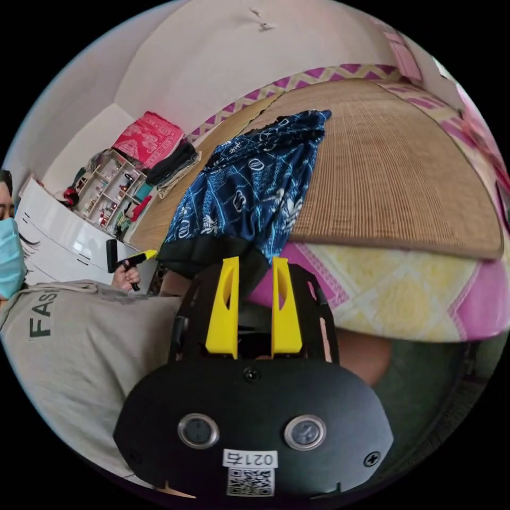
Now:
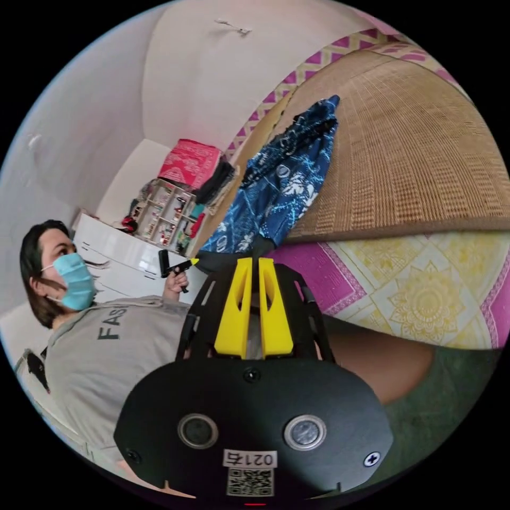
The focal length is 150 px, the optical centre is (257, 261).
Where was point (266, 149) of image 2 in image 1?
[240, 139]
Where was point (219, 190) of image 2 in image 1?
[175, 172]
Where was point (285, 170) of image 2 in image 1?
[258, 164]
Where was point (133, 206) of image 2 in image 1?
[78, 176]
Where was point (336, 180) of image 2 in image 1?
[315, 187]
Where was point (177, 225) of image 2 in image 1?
[119, 205]
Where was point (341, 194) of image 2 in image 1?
[323, 200]
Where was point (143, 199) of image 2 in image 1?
[90, 169]
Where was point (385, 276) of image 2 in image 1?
[367, 283]
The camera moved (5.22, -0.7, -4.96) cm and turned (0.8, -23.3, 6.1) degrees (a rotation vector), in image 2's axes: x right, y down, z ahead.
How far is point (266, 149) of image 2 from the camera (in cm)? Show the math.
In image 1: (240, 139)
Lens distortion: too large to triangulate
Depth by eye: about 59.8 cm
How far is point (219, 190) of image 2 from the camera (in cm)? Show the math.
In image 1: (175, 172)
Lens distortion: too large to triangulate
Depth by eye: about 110.9 cm
